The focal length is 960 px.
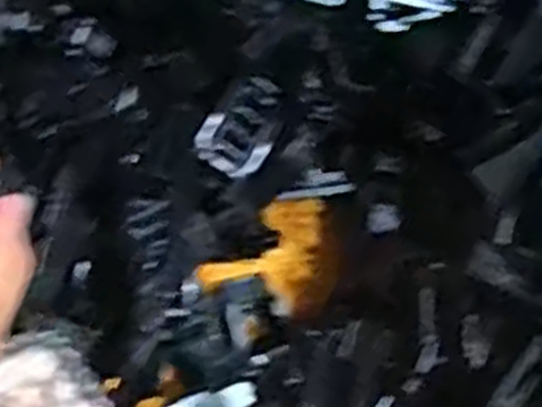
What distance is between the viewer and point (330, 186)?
1.127 ft

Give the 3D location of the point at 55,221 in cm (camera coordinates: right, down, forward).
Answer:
(-6.6, 0.5, 30.0)

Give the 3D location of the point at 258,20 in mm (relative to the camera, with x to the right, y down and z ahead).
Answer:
(-4, -55, 289)

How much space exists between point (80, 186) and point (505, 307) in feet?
0.45

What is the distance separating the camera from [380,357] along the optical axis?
297 millimetres

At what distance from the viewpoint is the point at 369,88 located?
30.9 cm

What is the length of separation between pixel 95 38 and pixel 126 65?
0.02 metres

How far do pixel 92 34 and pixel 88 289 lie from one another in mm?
81

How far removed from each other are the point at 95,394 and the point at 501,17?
0.17 m

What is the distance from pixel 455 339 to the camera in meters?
0.28

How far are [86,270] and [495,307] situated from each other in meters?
0.13

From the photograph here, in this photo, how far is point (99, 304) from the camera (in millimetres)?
314

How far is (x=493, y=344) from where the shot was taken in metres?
0.27

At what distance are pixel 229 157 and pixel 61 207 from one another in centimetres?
5.4

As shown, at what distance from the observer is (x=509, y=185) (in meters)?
0.28

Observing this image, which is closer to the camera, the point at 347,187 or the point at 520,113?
the point at 520,113

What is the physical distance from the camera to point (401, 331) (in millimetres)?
293

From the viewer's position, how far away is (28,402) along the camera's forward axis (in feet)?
0.96

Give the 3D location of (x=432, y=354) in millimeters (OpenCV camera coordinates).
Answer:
(48, 45, 285)
